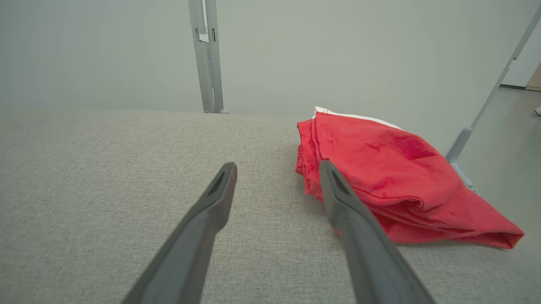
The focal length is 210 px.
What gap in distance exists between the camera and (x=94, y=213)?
207 millimetres

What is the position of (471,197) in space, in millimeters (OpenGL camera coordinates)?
(218, -50, -220)

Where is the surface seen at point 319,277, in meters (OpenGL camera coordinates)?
(0.041, -0.105, -0.175)

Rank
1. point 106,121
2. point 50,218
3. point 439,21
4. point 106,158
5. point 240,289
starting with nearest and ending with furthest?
point 240,289, point 50,218, point 106,158, point 106,121, point 439,21

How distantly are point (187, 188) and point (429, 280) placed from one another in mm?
254

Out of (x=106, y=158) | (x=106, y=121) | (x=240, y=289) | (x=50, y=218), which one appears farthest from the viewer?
(x=106, y=121)

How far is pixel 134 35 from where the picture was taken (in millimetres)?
609

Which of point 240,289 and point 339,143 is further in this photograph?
point 339,143

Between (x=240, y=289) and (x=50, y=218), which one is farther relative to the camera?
(x=50, y=218)

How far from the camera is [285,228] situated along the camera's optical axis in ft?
0.68

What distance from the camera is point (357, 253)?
0.07m

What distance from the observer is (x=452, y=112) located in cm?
72.9

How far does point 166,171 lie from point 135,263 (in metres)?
0.12

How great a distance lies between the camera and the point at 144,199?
0.738ft

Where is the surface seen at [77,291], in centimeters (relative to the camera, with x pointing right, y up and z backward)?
(-15.0, -10.8, -15.3)

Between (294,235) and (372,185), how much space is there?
3.41 inches

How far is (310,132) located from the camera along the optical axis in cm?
25.2

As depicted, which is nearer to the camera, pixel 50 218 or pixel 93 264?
pixel 93 264

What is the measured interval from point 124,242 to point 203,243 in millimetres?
170

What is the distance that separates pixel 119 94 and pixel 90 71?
10.9cm

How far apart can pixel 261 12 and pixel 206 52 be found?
20.3 centimetres

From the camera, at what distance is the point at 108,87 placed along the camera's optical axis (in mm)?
707

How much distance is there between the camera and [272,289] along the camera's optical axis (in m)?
0.17
